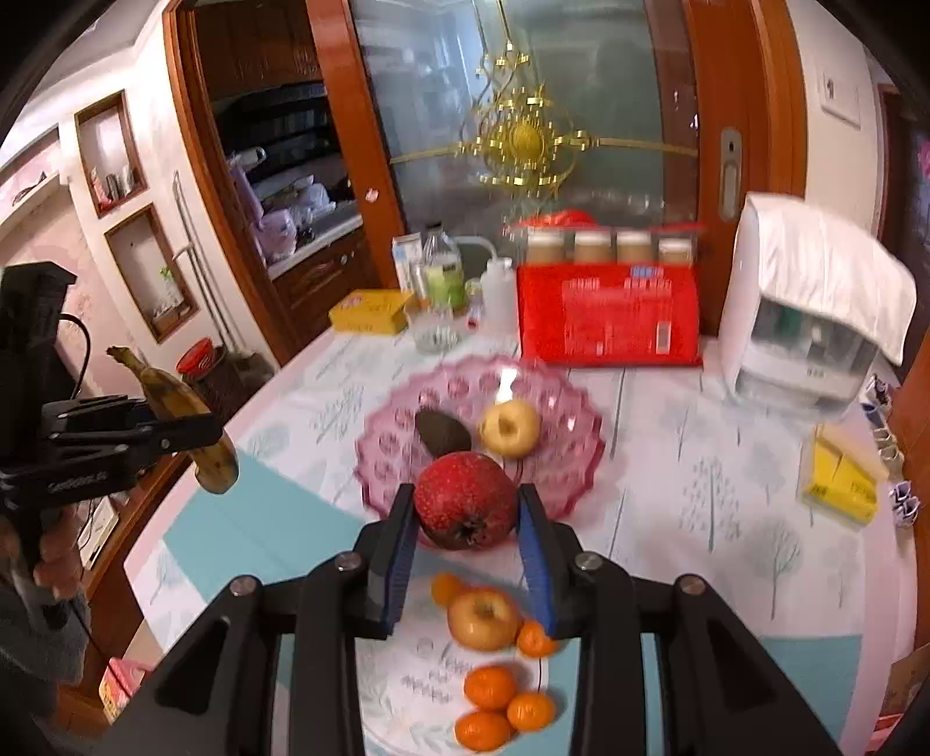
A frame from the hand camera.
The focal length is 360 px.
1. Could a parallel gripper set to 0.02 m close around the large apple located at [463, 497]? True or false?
false
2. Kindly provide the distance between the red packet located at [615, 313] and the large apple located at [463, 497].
0.442 m
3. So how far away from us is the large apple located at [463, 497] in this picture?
0.102 m
